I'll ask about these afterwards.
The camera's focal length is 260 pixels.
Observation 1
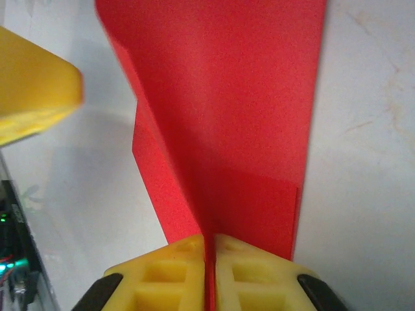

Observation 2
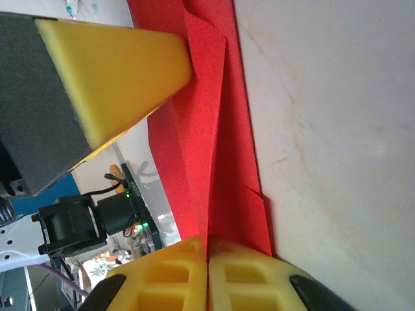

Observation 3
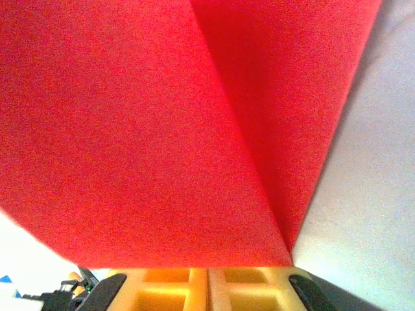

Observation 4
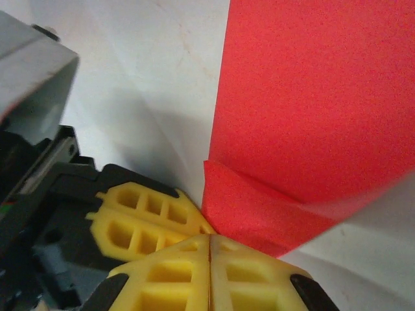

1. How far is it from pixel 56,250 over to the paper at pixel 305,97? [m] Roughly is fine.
0.10 m
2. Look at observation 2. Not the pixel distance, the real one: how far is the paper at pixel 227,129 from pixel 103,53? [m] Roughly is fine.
0.04 m
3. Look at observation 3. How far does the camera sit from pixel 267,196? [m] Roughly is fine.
0.06 m
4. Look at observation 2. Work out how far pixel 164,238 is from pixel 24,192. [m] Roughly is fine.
0.26 m
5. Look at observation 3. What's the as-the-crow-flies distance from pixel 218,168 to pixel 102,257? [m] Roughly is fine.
0.04 m
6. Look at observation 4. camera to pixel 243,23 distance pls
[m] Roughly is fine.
0.09 m
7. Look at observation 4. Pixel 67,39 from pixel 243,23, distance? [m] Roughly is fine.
0.16 m
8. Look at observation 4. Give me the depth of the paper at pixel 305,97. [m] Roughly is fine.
0.08 m
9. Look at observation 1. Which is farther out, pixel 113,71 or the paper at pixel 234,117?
pixel 113,71
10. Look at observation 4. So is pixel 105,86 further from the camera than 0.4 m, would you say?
no
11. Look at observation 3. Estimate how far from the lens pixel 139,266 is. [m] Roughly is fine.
0.07 m
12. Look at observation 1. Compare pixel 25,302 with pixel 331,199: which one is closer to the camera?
pixel 331,199
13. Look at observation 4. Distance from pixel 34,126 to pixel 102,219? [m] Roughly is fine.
0.04 m
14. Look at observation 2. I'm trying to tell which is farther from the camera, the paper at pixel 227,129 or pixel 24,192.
pixel 24,192
